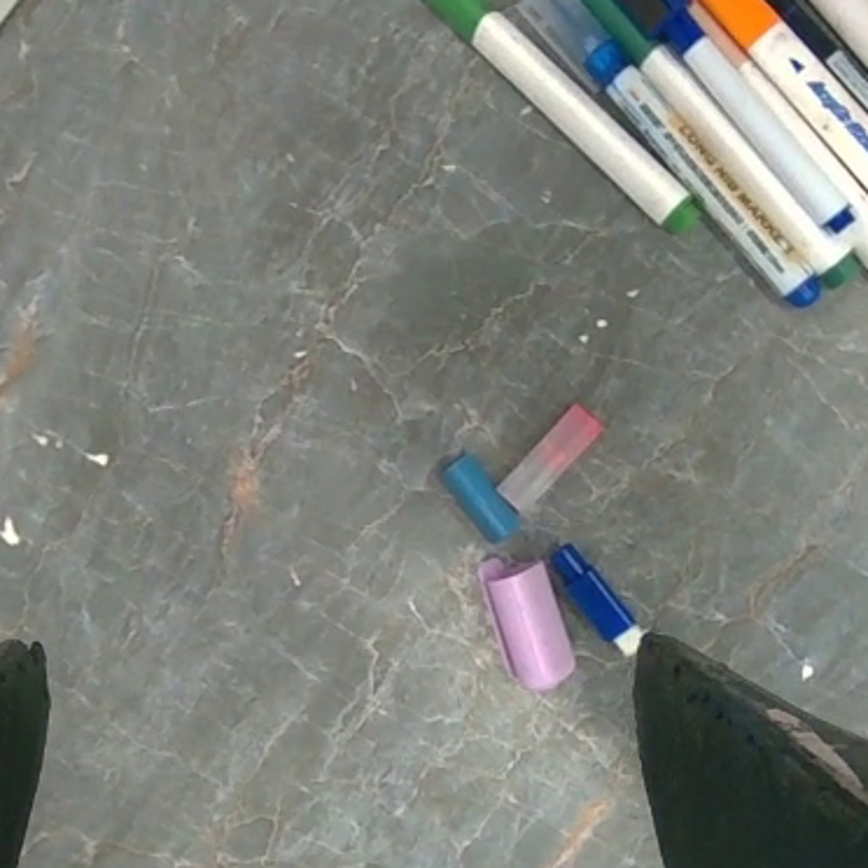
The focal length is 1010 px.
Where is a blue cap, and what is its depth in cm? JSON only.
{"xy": [495, 516], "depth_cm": 33.5}
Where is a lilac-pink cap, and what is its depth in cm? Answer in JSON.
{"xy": [535, 649], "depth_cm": 32.6}
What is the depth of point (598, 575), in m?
0.330
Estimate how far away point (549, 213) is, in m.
0.330
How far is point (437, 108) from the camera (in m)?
0.334
